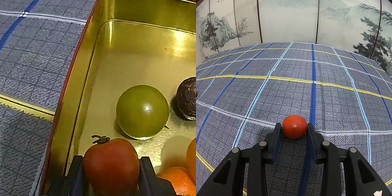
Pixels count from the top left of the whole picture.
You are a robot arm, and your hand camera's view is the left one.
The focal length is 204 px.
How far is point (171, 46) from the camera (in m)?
0.19
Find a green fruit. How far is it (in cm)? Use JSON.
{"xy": [142, 111], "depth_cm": 12.7}
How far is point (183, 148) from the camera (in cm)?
14.8
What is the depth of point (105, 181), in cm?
10.0
